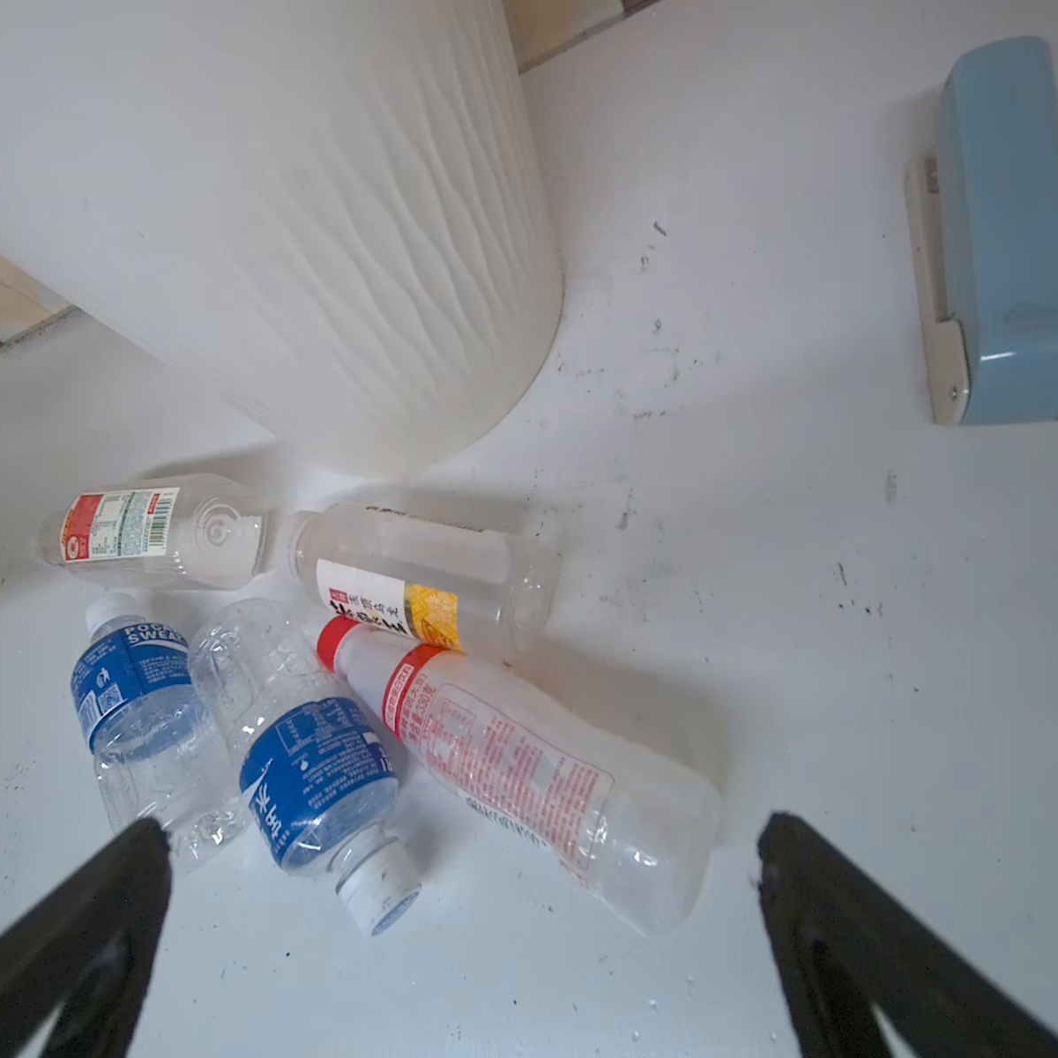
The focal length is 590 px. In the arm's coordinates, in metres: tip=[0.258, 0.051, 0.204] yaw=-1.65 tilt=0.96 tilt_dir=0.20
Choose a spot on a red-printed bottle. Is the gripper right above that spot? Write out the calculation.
Red-printed bottle: pixel (560, 780)
Going straight down, the gripper lands at: (601, 829)
Offset right in the image ≈ -0.014 m
Offset up in the image ≈ 0.015 m
Image right, in the arm's axes = (cos(yaw), sin(yaw)) = (cos(-1.65), sin(-1.65)) = (-0.079, -0.997)
Image up, in the arm's axes = (-sin(yaw), cos(yaw)) = (0.997, -0.079)
Move = offset right · image right + offset up · image up = -0.014 · (-0.079, -0.997) + 0.015 · (0.997, -0.079) = (0.016, 0.013) m
Target = tip + move = (0.258, 0.051) + (0.016, 0.013) = (0.274, 0.064) m
Distance to move = √(0.016² + 0.013²) = 0.021 m
Lined up (within 0.02 m)? 0.021 ≥ 0.02, so no
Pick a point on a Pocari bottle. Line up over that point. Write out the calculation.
Pocari bottle: pixel (148, 725)
Going straight down, the gripper lands at: (601, 829)
Offset right in the image ≈ -0.236 m
Offset up in the image ≈ 0.046 m
Image right, in the arm's axes = (cos(yaw), sin(yaw)) = (cos(-1.65), sin(-1.65)) = (-0.079, -0.997)
Image up, in the arm's axes = (-sin(yaw), cos(yaw)) = (0.997, -0.079)
Move = offset right · image right + offset up · image up = -0.236 · (-0.079, -0.997) + 0.046 · (0.997, -0.079) = (0.065, 0.232) m
Target = tip + move = (0.258, 0.051) + (0.065, 0.232) = (0.323, 0.283) m
Distance to move = √(0.065² + 0.232²) = 0.241 m
Lined up before the move (within 0.02 m)? 0.241 ≥ 0.02, so no
